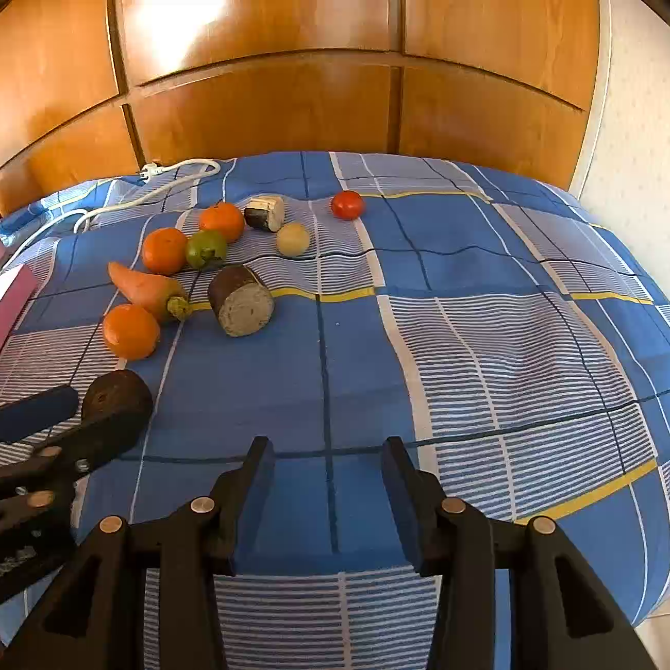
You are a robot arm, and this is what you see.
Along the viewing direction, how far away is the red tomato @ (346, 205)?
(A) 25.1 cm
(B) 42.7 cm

A

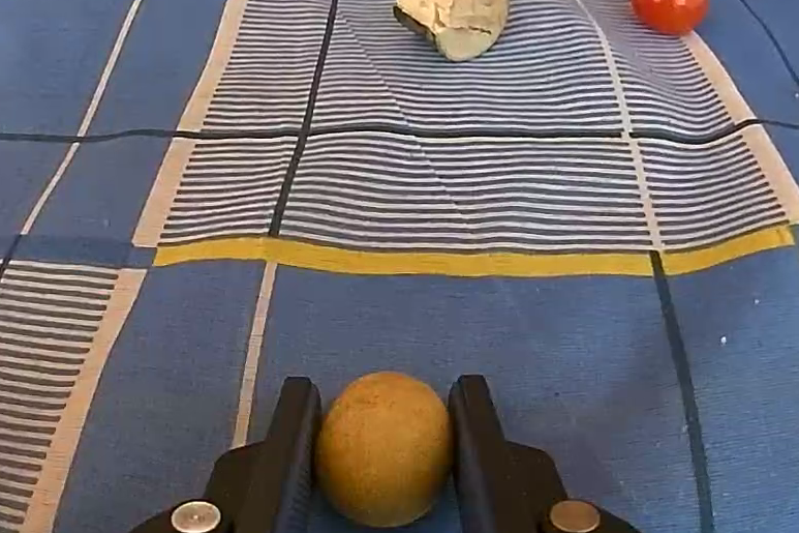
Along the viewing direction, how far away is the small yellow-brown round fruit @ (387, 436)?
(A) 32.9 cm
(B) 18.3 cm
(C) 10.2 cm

C

